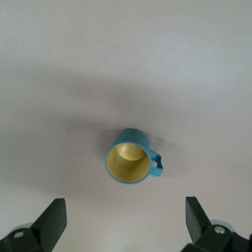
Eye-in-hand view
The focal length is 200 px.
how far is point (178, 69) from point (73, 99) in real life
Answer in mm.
221 mm
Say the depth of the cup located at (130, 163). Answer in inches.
17.1 in
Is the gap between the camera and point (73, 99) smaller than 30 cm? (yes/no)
no
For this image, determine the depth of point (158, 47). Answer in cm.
38.1 cm
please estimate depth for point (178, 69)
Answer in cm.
38.6 cm
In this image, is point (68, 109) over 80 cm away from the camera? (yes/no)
no
